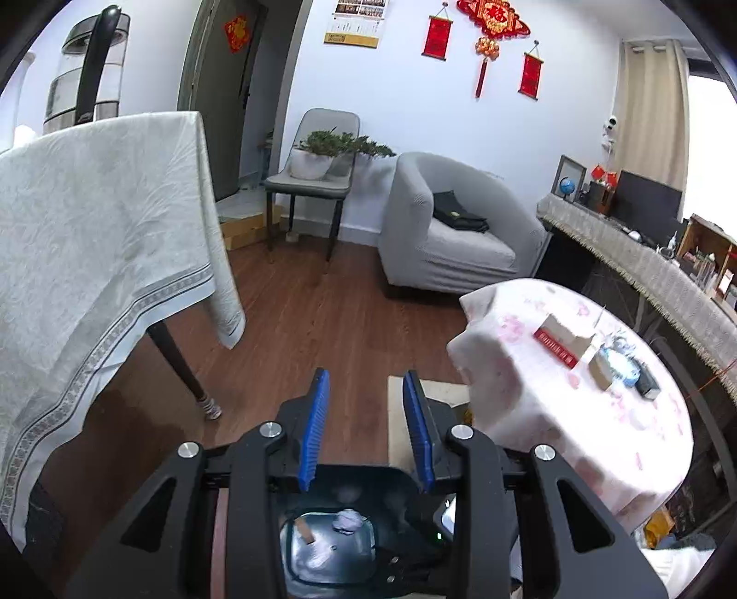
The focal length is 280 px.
Compare the depth of the spot at (550, 290) and the spot at (248, 116). Which is farther?
The spot at (248, 116)
Estimate the distance between the camera and the spot at (259, 312). [cm] No need to be exact. Spell it out.
One hundred seven centimetres
depth of the spot at (156, 384)
[cm] No need to be exact. Spell it out.
Sixty-eight centimetres
Depth estimate for the spot at (481, 242), please. [cm] No need to be exact. Spell it out.
One hundred twenty centimetres
Relative to the camera, is the spot at (393, 296) farther off than the spot at (254, 74)?
No
